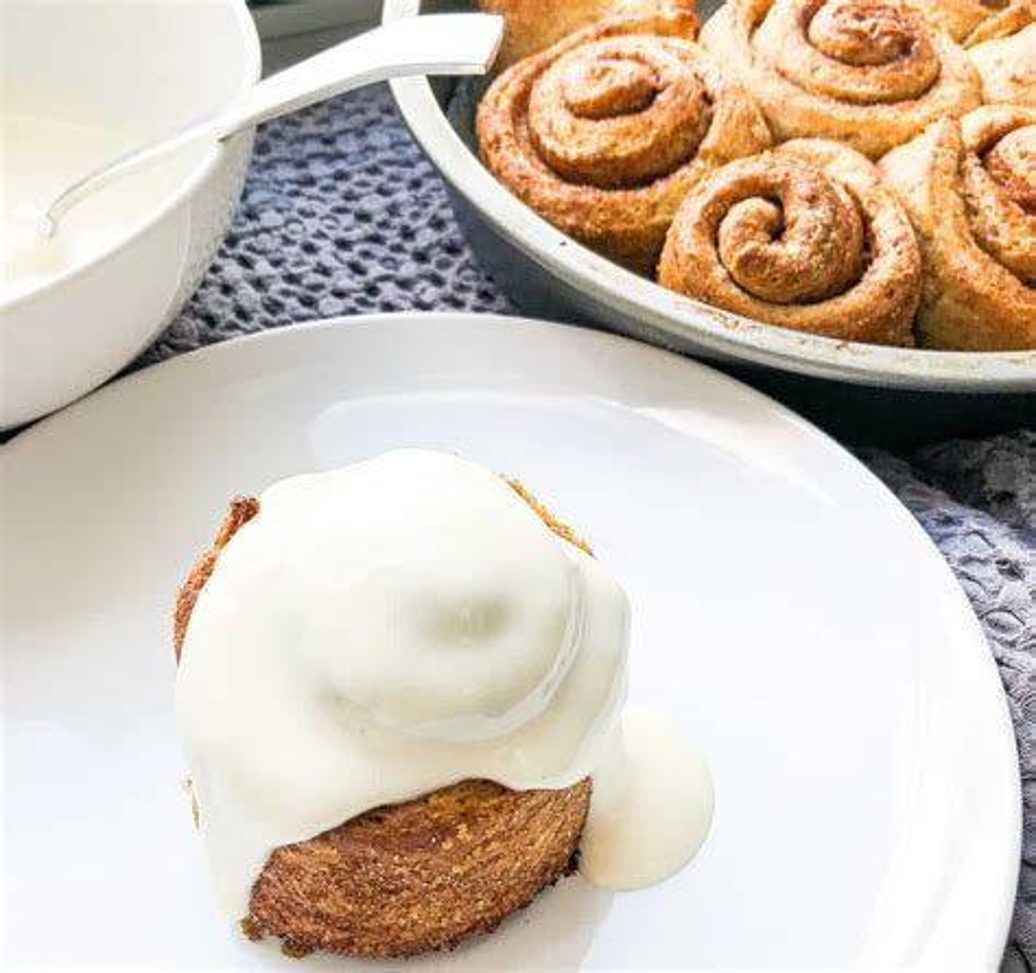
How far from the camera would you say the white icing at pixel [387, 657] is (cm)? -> Roughly 45 centimeters
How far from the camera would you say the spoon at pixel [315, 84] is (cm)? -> Roughly 59 centimeters
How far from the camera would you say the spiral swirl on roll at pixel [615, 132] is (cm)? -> Roughly 61 centimeters
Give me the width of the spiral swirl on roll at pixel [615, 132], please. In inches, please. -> Roughly 3 inches
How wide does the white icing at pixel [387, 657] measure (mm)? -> Roughly 87 millimeters
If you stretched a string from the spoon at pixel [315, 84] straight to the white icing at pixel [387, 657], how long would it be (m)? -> Roughly 0.19 meters
